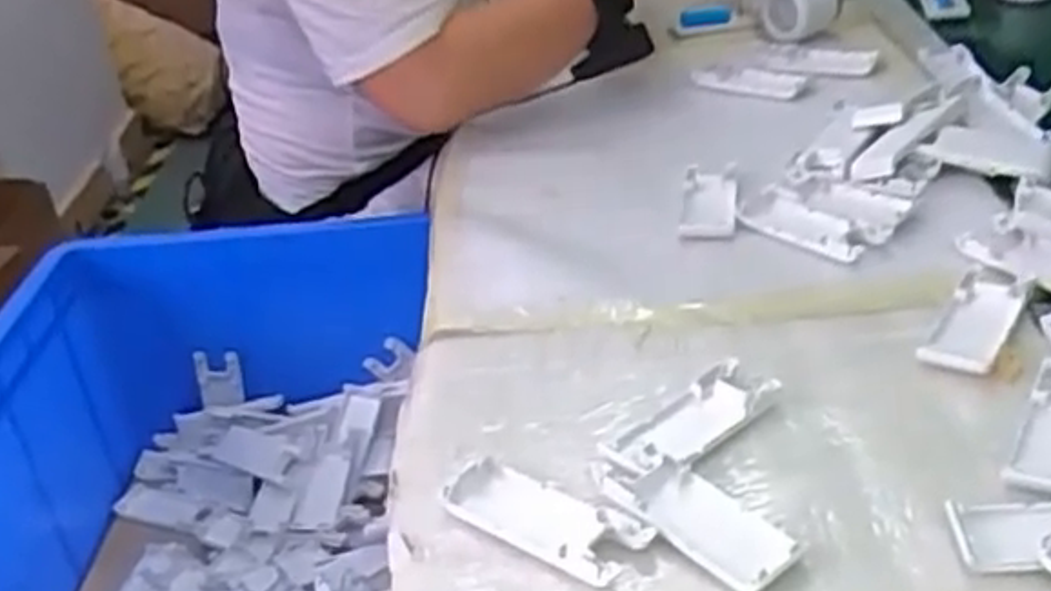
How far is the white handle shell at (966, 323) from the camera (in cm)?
66.7
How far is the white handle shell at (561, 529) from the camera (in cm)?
56.0
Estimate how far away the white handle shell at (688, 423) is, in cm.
61.3
